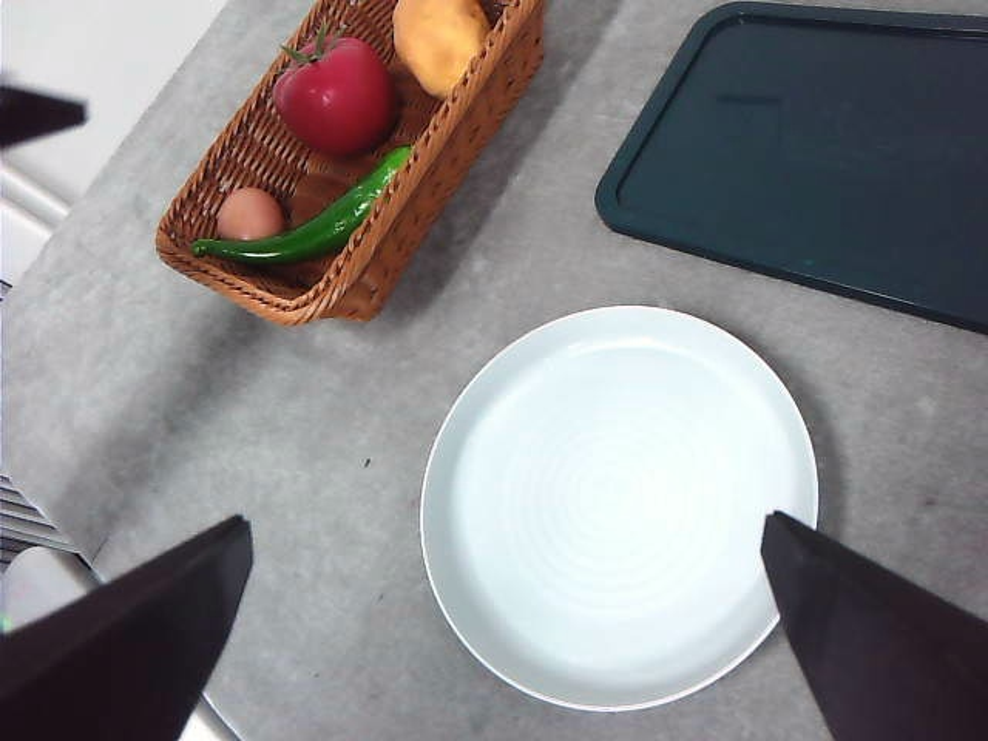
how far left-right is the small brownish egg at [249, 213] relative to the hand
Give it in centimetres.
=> I'd say 17.6cm to the left.
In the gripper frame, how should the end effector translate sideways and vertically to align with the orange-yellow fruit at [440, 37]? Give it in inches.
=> Move 1.6in to the left and 4.2in up.
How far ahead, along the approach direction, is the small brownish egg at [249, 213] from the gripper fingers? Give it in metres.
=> 0.379m from the fingertips.
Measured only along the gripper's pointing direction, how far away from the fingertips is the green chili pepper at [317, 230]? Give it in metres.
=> Roughly 0.351m.
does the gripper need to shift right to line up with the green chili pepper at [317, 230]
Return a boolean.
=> False
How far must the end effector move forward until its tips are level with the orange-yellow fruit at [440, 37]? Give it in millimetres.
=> The orange-yellow fruit at [440, 37] is 376mm ahead.
